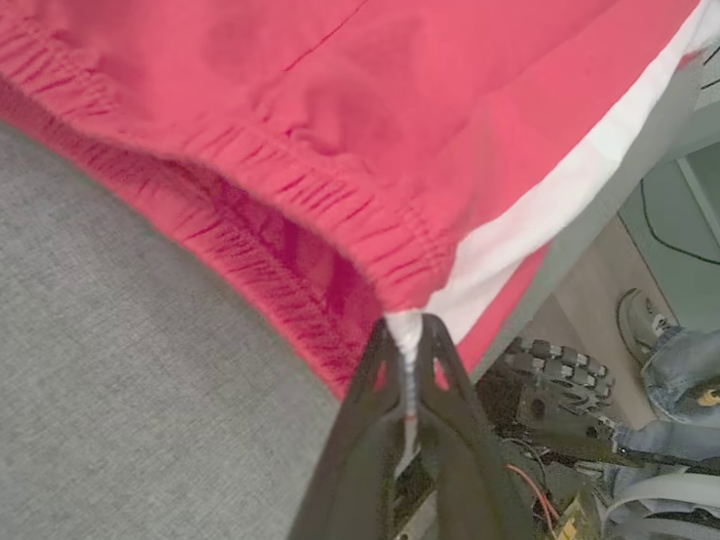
Looking through the camera, the surface at (76, 323) is about 16.8 cm away.
Seen from the camera, the surface at (113, 227) lies at a depth of 17.8 cm.
The surface at (547, 118) appears at a camera distance of 17.4 cm.
Of the surface at (76, 170) and the surface at (692, 391), the shallower in depth is the surface at (76, 170).
The distance separating the surface at (76, 170) and the surface at (76, 323) is roughly 5.3 cm.
Measured in 3D, the distance from the surface at (113, 227) to the surface at (547, 118) is 16.3 cm.
The picture puts the surface at (81, 372) at a depth of 16.7 cm.
